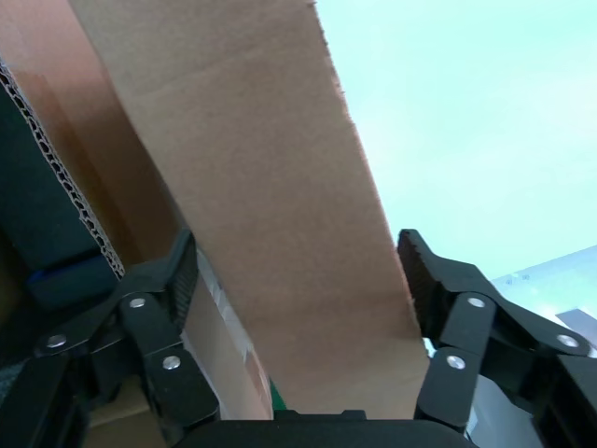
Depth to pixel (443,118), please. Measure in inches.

Pixel (443,118) sits about 13.1 inches away.

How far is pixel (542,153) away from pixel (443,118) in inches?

roughly 3.8 inches

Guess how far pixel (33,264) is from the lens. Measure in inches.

Looks like 16.5 inches.

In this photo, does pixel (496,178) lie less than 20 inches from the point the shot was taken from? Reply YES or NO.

YES

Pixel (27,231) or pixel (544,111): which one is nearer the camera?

pixel (544,111)

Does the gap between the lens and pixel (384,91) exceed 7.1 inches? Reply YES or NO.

YES

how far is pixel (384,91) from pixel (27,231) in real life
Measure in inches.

Roughly 14.8 inches.

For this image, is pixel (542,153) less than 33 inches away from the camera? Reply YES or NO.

YES

